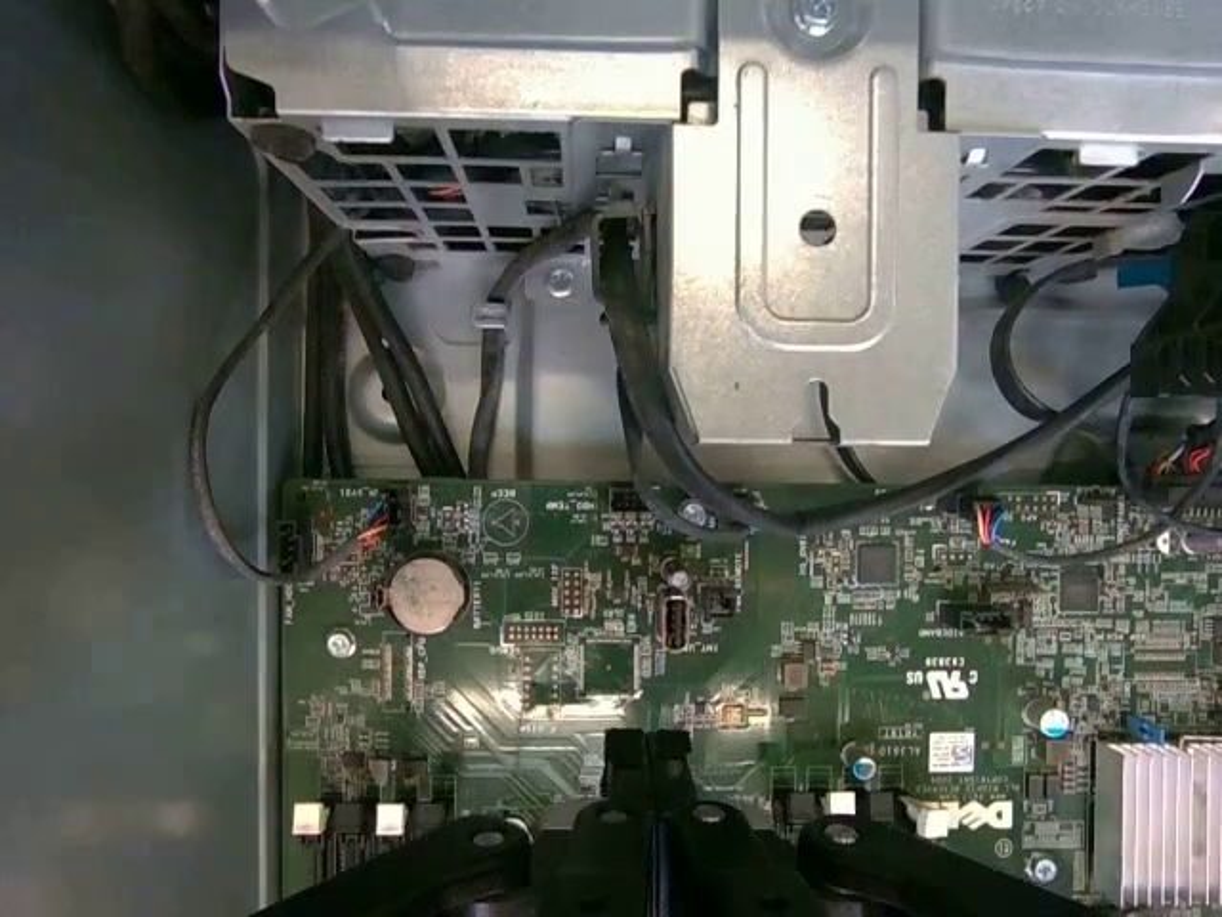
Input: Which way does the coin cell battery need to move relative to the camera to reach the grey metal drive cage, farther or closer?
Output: Closer
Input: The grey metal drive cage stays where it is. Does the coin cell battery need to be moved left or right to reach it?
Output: Right
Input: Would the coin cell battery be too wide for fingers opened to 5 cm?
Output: No
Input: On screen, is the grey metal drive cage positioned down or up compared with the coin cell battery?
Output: Up
